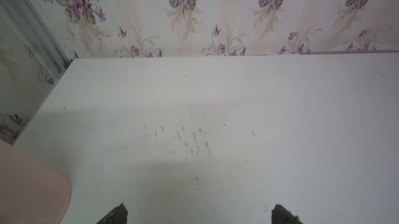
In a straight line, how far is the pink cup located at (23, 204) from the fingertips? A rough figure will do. ~16 cm
